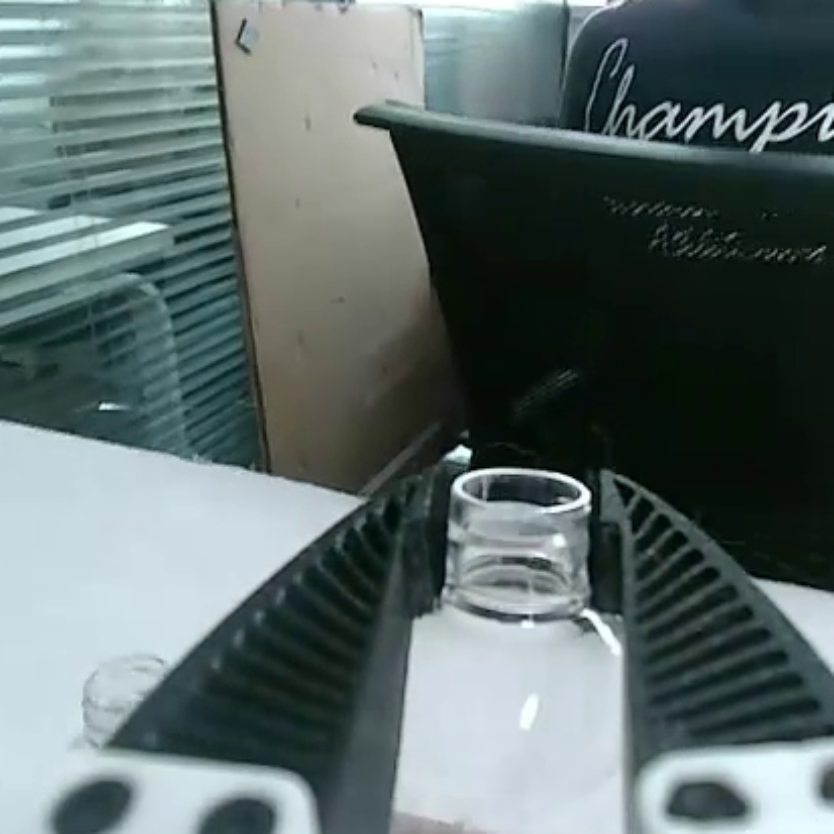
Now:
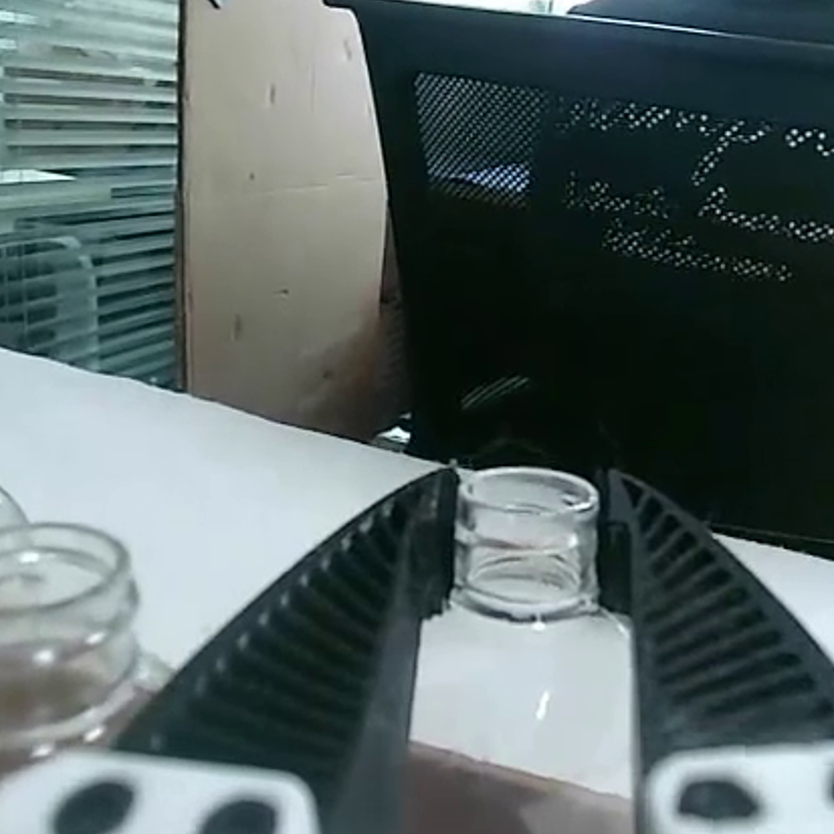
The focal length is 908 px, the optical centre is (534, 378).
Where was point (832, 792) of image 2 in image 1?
on the gripper
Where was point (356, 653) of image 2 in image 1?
on the gripper
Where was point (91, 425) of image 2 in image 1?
[204, 525]
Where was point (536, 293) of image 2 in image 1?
[563, 348]
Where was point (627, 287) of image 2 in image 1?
[643, 339]
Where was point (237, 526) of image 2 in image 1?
hidden
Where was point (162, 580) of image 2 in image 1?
hidden
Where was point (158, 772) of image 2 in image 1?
on the gripper
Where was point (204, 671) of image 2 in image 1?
on the gripper
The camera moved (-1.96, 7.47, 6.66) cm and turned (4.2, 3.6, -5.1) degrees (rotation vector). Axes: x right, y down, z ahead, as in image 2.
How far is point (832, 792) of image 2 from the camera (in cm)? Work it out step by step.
Match in image 1: it moves with the camera, so can't triangulate
Depth: about 7.5 cm
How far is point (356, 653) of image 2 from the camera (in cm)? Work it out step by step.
Match in image 1: it moves with the camera, so can't triangulate
Depth: about 9.8 cm
